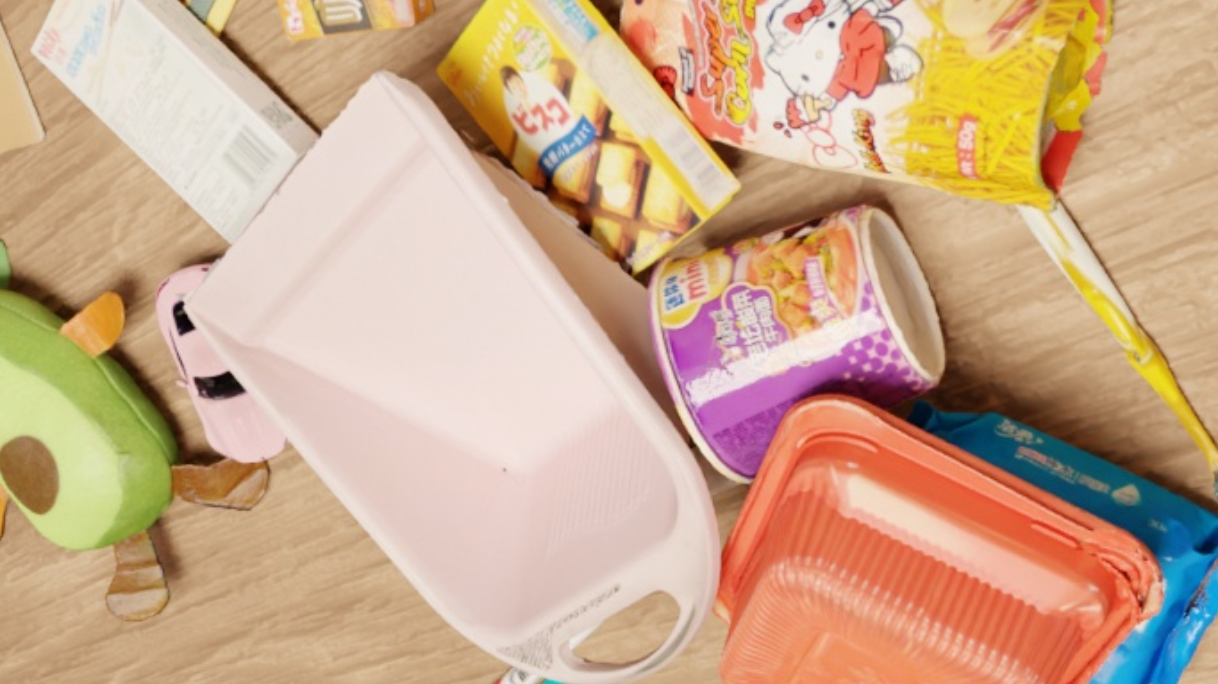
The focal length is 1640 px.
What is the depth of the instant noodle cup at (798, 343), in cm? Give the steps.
Endpoints: (668, 390), (927, 281)
Real span ≈ 12.4 cm
Apparent span = √((927 - 668)² + (390 - 281)²) = 281 px
Depth = focal length × real span / apparent span = 1640 × 12.4 / 281 = 72.4 cm
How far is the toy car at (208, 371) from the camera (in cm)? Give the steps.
Endpoints: (176, 271), (255, 462)
Real span ≈ 11.9 cm
Apparent span = √((255 - 176)² + (462 - 271)²) = 207 px
Depth = focal length × real span / apparent span = 1640 × 11.9 / 207 = 94.3 cm
